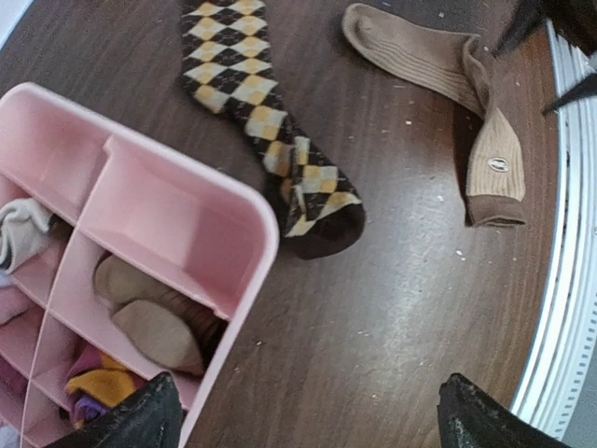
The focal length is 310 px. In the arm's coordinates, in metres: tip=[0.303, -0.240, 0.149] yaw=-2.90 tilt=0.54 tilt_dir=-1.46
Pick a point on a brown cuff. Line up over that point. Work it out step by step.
Brown cuff: at (488, 209)
Spot straight below the gripper: (294, 322)
Offset right in the image ~ 0.179 m
Offset up in the image ~ 0.094 m
Image right, in the arm's axes = (cos(yaw), sin(yaw)) = (cos(-2.90), sin(-2.90)) = (-0.971, -0.239)
Image up, in the arm's axes = (-sin(yaw), cos(yaw)) = (0.239, -0.971)
Move = offset right * image right + offset up * image up = 0.179 * (-0.971, -0.239) + 0.094 * (0.239, -0.971) = (-0.151, -0.134) m
New position = tip + move = (0.303, -0.240) + (-0.151, -0.134) = (0.152, -0.374) m
Length of the move = sqrt((-0.151)**2 + (-0.134)**2) = 0.202 m
Lined up already (within 0.02 m)? 0.202 >= 0.02, so no
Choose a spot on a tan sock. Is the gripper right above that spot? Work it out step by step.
Tan sock: at (436, 60)
Spot straight below the gripper: (294, 322)
Offset right in the image ~ 0.140 m
Offset up in the image ~ 0.249 m
Image right, in the arm's axes = (cos(yaw), sin(yaw)) = (cos(-2.90), sin(-2.90)) = (-0.971, -0.239)
Image up, in the arm's axes = (-sin(yaw), cos(yaw)) = (0.239, -0.971)
Move = offset right * image right + offset up * image up = 0.140 * (-0.971, -0.239) + 0.249 * (0.239, -0.971) = (-0.076, -0.275) m
New position = tip + move = (0.303, -0.240) + (-0.076, -0.275) = (0.227, -0.515) m
Length of the move = sqrt((-0.076)**2 + (-0.275)**2) = 0.285 m
Lined up (within 0.02 m)? 0.285 >= 0.02, so no
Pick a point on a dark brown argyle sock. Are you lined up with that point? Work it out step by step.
Dark brown argyle sock: at (227, 64)
Spot straight below the gripper: (294, 322)
Offset right in the image ~ -0.061 m
Offset up in the image ~ 0.205 m
Image right, in the arm's axes = (cos(yaw), sin(yaw)) = (cos(-2.90), sin(-2.90)) = (-0.971, -0.239)
Image up, in the arm's axes = (-sin(yaw), cos(yaw)) = (0.239, -0.971)
Move = offset right * image right + offset up * image up = -0.061 * (-0.971, -0.239) + 0.205 * (0.239, -0.971) = (0.108, -0.184) m
New position = tip + move = (0.303, -0.240) + (0.108, -0.184) = (0.411, -0.424) m
Length of the move = sqrt(0.108**2 + (-0.184)**2) = 0.213 m
Lined up (within 0.02 m)? 0.213 >= 0.02, so no
